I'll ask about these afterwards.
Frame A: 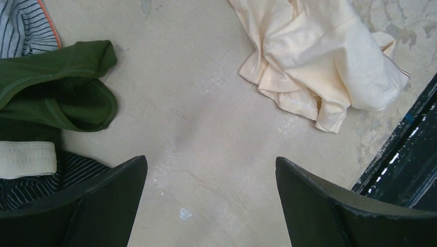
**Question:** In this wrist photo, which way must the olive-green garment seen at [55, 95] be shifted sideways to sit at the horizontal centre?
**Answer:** right

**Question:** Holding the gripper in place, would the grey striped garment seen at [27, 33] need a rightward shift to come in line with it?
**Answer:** yep

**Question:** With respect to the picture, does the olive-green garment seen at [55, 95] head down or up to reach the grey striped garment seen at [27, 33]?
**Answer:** up

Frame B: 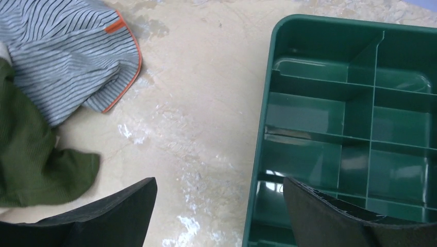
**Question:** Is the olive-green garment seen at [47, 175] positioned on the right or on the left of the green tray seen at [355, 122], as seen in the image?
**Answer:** left

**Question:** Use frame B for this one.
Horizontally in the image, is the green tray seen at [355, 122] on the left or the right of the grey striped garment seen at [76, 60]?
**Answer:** right

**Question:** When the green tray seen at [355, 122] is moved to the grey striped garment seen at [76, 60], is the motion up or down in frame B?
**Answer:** up

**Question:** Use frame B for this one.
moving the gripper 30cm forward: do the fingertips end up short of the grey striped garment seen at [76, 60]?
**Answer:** nope

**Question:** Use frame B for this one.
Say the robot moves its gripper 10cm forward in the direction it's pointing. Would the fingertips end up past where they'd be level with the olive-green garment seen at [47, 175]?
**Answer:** yep

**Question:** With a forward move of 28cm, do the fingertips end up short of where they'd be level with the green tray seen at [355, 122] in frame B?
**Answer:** nope

